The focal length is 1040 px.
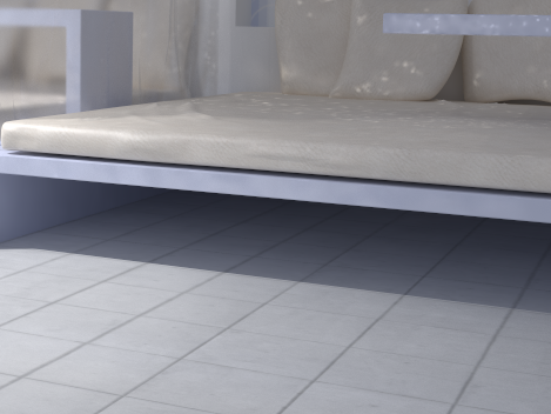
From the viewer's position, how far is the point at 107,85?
3901 millimetres

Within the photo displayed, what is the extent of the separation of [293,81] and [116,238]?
5.11 feet

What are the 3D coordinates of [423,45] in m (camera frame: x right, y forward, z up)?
(0.62, 4.41, 0.68)

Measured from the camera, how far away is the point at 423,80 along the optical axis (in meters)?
4.34

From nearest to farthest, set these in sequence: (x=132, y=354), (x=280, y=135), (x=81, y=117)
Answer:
(x=132, y=354)
(x=280, y=135)
(x=81, y=117)

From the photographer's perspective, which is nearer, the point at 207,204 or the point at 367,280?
the point at 367,280

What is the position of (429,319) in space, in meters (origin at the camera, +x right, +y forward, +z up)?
(0.37, 2.58, -0.27)

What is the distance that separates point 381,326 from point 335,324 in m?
0.11

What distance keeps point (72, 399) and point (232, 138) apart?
1.08 metres

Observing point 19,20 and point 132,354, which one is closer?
point 132,354

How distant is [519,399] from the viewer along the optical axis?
2.05 meters

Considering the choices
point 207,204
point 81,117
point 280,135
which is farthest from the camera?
point 207,204

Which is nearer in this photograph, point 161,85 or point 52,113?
point 52,113

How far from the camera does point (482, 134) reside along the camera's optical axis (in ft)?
9.64

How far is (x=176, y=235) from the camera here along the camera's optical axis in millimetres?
3475

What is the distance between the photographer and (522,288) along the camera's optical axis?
2.93 meters

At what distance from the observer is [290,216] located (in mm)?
3895

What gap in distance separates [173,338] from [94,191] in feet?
5.17

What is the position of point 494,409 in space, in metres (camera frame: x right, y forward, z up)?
(0.40, 1.99, -0.37)

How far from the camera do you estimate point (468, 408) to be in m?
1.99

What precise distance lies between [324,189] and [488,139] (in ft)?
1.59

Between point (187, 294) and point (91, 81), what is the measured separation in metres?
1.34

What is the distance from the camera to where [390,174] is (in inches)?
105
